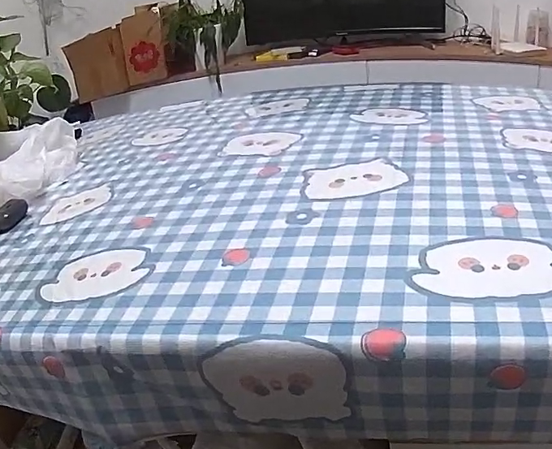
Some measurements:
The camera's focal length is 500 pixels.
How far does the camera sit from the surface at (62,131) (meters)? Its depth is about 0.752m.
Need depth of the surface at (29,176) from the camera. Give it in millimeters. It's roughly 642mm from the lens.
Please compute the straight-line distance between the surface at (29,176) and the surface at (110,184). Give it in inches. Approximately 5.4in.
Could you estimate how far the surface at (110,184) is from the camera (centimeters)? 62.5cm, roughly.
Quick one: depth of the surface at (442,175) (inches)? Its depth is about 18.5in.
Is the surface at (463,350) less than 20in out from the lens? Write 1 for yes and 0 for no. 1
